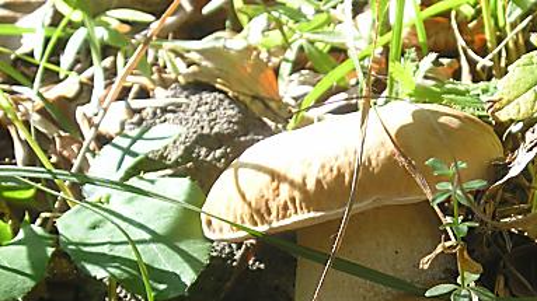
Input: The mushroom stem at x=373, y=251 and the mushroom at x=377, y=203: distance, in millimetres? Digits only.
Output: 37
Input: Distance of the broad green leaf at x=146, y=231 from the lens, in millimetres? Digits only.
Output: 501
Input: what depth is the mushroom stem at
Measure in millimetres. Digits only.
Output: 500
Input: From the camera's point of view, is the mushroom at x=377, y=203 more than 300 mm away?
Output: yep
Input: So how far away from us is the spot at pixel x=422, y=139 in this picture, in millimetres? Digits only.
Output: 460
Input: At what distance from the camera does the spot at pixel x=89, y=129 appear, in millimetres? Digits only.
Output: 590
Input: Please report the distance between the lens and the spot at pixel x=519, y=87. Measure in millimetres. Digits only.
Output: 429
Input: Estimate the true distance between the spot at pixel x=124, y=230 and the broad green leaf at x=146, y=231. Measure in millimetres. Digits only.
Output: 10
